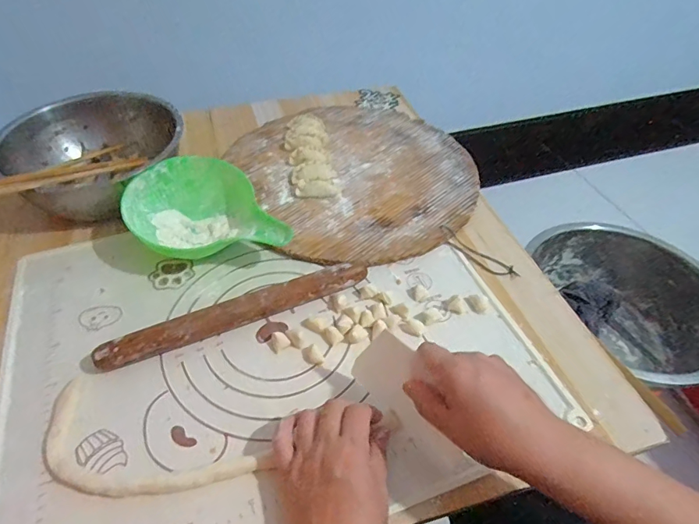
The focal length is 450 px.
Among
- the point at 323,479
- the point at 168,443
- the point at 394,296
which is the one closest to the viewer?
the point at 323,479

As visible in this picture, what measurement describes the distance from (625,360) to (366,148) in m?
0.51

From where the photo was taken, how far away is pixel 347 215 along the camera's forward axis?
1.870 feet

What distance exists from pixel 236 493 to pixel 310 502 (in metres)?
0.08

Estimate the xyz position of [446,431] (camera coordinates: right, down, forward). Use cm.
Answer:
(7.1, 12.4, 33.1)

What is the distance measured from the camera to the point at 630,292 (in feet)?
2.49

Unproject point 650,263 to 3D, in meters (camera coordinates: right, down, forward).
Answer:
(0.475, 0.002, 0.723)

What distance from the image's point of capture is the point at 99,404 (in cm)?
39.8

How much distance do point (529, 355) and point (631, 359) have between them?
36.0 cm

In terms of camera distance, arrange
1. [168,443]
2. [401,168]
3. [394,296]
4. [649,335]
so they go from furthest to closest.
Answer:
[649,335], [401,168], [394,296], [168,443]

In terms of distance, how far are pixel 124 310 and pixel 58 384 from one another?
0.307 ft

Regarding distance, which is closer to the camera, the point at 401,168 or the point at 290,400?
the point at 290,400

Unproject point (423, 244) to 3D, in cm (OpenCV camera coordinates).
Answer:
(8.8, -2.1, 53.7)

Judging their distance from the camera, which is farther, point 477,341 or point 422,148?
point 422,148

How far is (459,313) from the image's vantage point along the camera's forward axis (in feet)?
1.59

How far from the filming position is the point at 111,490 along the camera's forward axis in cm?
34.7

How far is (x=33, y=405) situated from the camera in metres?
0.39

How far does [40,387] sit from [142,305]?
0.12 m

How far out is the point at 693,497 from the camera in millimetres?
277

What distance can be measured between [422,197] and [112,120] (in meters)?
0.46

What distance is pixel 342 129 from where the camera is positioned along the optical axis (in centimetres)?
70.8

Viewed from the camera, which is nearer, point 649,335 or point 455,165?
point 455,165

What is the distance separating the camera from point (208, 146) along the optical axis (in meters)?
0.68
